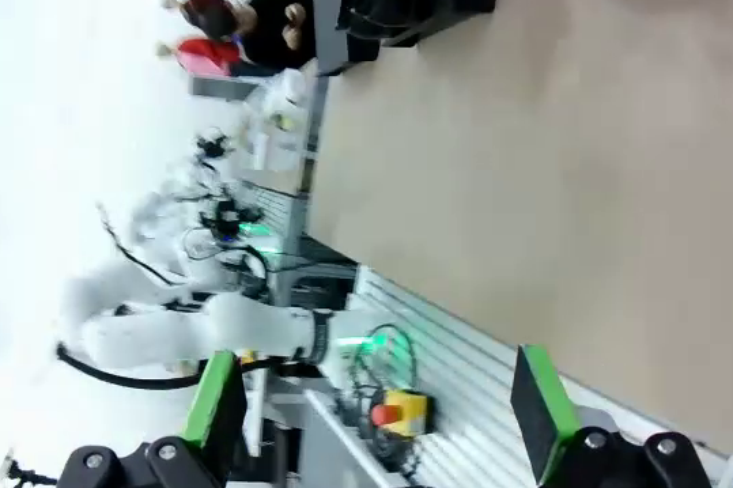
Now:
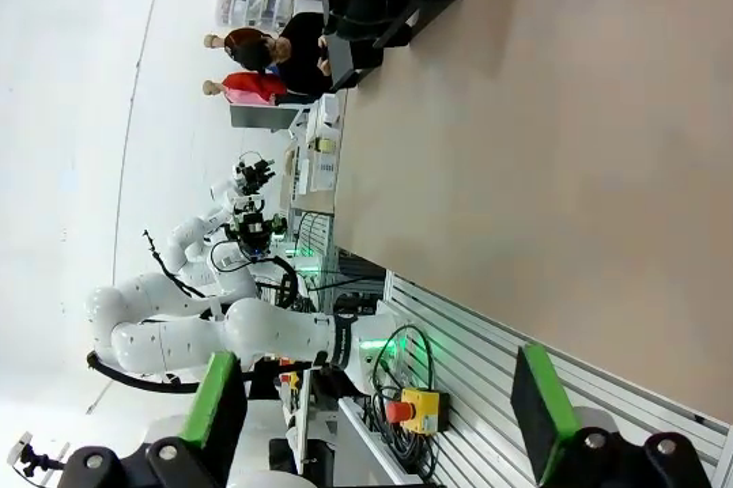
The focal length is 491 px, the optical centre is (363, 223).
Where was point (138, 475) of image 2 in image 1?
on the gripper
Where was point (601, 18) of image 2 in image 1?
[668, 81]
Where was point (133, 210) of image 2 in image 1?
[85, 179]
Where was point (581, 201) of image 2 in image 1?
[630, 256]
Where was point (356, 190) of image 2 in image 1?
[341, 185]
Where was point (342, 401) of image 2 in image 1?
[310, 393]
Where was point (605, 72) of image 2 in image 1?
[669, 138]
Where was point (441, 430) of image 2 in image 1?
[426, 432]
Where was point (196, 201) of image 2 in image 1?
[144, 168]
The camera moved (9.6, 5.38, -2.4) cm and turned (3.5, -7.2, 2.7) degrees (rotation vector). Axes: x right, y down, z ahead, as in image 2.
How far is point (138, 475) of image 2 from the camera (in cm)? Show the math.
In image 1: it moves with the camera, so can't triangulate
Estimated depth ≈ 9.2 cm
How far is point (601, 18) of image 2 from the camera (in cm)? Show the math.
In image 1: (668, 81)
Lens distortion: too large to triangulate
Estimated depth ≈ 33.3 cm
